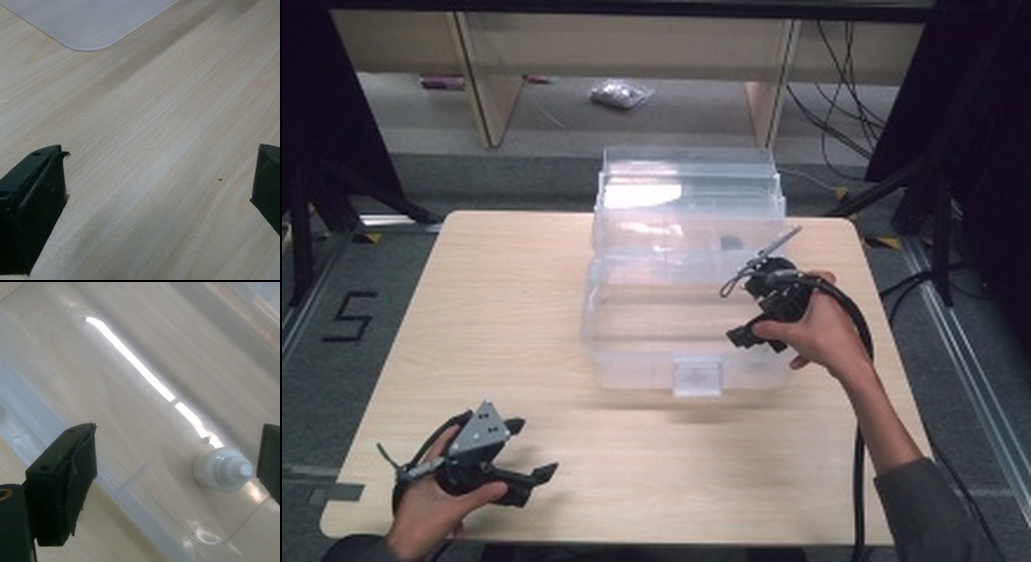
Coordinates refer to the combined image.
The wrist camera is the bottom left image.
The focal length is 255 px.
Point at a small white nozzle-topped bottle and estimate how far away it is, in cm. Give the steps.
Pixel: (222, 470)
Endpoints: (205, 453), (240, 487)
Span in pixels = sqrt((240 - 205)^2 + (487 - 453)^2) = 49 px
True span ≈ 4.2 cm
Distance from the camera = focal length * true span / span in pixels = 255 * 4.2 / 49 = 21.9 cm
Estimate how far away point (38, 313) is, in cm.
24.3
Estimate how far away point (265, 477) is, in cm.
10.0
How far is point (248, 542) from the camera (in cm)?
21.1
